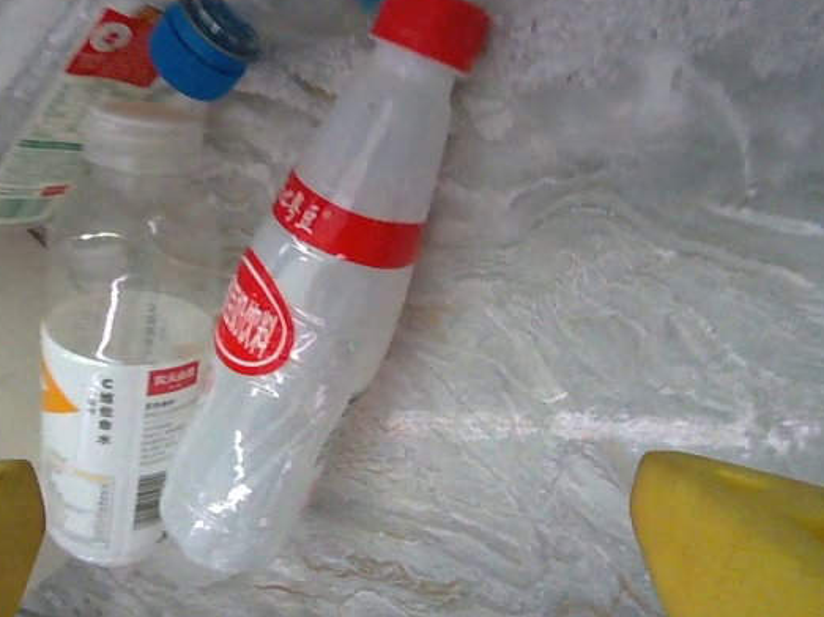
1. From the camera, how far is the white-cap bottle at (117, 394)? Answer in cm. Answer in JSON.
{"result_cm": 21.9}
2. From the camera, how far is the red-cap bottle at (314, 332)? Answer in cm. Answer in JSON.
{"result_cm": 18.1}
3. What is the lateral distance, with direction, from the gripper tips to the white-cap bottle at (117, 394)? Answer in cm. Answer in JSON. Positive means right.
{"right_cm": -7.7}
4. In which direction and by how much should the end effector translate sideways to align with the red-cap bottle at (314, 332)? Answer in cm. Answer in JSON. Count right as positive.
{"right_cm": -0.6}
